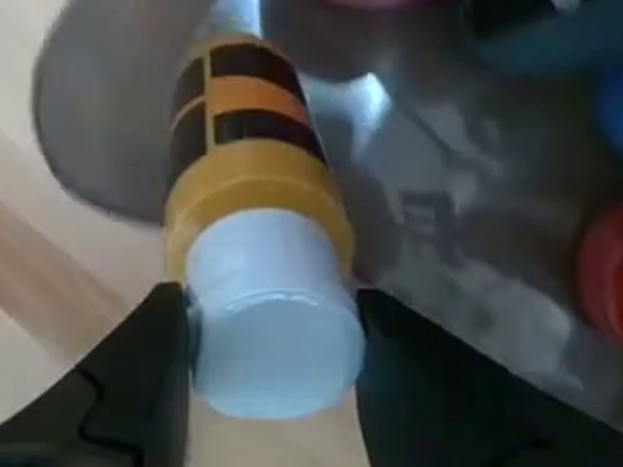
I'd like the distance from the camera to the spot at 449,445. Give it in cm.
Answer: 7.3 cm.
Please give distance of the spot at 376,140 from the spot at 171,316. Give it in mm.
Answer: 125 mm.
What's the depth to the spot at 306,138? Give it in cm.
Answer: 12.9 cm.
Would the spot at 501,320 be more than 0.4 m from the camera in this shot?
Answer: No.
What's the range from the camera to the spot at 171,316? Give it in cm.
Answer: 9.1 cm.
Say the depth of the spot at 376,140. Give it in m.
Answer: 0.203 m.
